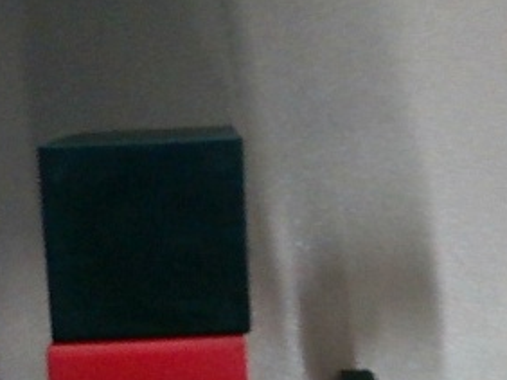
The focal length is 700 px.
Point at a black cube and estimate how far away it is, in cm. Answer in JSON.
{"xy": [144, 218], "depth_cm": 11.4}
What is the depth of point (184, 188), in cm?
11.3
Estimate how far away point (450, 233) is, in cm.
15.6
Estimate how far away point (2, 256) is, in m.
0.157
